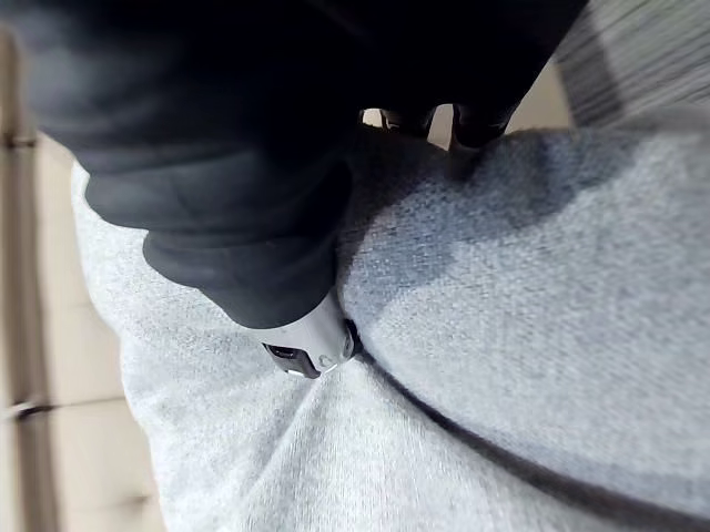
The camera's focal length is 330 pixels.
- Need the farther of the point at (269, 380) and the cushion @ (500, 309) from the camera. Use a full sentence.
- Between the cushion @ (500, 309) and the point at (269, 380), the one that lies farther from the camera is the point at (269, 380).
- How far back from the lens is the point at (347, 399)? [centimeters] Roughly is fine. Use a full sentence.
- In camera coordinates, the point at (347, 399) has a depth of 11 cm.
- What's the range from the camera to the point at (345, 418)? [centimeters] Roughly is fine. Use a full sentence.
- The range from the camera to the point at (345, 418) is 11 cm.
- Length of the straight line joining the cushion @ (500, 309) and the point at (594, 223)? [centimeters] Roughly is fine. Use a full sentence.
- Between the cushion @ (500, 309) and the point at (594, 223), the distance is 3 cm.
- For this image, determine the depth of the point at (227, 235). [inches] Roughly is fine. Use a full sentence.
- The distance between the lens and the point at (227, 235) is 3 in.
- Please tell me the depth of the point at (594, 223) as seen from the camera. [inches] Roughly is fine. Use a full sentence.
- Along the camera's viewing axis, the point at (594, 223) is 3 in out.
